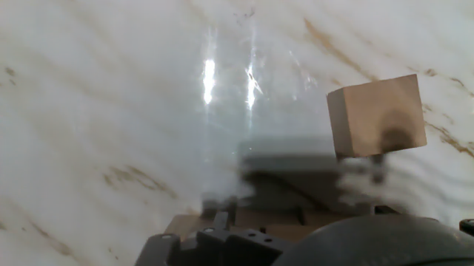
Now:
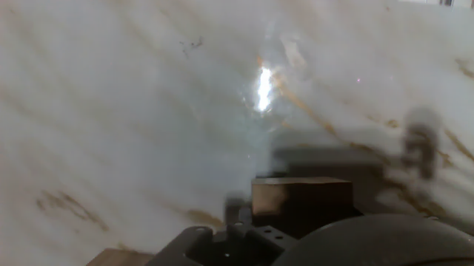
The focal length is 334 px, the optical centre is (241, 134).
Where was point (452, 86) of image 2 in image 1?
out of view
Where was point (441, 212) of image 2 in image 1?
out of view
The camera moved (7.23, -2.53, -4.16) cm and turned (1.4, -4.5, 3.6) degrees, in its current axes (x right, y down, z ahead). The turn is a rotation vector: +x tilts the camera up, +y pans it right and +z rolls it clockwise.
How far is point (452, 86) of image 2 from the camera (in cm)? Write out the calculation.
In image 1: out of view, so can't triangulate
Depth by eye ≈ 34.3 cm
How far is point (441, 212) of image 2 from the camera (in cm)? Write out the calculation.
In image 1: out of view, so can't triangulate
Depth by eye ≈ 34.7 cm
